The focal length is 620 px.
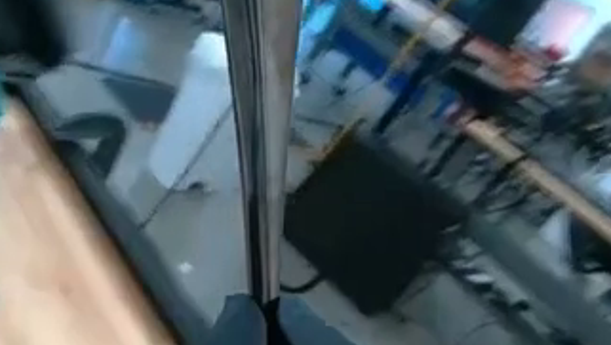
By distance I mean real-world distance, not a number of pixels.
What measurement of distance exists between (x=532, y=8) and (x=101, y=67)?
2039 mm

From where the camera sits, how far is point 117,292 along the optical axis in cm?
48.0

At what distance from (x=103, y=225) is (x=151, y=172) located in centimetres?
205.7

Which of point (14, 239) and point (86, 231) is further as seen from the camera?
point (86, 231)

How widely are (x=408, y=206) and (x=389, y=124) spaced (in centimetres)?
104.5

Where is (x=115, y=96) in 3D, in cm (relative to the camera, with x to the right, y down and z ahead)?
(-93.6, -37.3, 295.2)

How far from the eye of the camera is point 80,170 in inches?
22.64

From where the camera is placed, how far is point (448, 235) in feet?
8.142

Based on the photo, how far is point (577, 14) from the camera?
13.098 ft

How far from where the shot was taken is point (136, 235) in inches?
21.10

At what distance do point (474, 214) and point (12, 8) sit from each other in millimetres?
2743

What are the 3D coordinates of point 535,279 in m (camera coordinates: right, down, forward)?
(0.923, 0.441, 2.643)

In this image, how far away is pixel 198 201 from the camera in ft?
8.590

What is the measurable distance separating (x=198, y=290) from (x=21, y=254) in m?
1.658

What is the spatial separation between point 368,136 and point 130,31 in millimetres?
2065

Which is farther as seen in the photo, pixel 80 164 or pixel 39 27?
pixel 80 164

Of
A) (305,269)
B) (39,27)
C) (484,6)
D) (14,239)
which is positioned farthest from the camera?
(484,6)

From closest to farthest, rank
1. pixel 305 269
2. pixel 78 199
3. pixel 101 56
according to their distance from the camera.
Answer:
pixel 78 199, pixel 305 269, pixel 101 56

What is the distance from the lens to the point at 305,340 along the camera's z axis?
8.4 cm

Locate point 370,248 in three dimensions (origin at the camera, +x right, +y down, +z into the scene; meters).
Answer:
(0.251, 0.312, 2.545)

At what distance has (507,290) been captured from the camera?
3.023 meters

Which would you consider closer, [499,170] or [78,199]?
[78,199]

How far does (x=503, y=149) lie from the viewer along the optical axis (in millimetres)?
2661
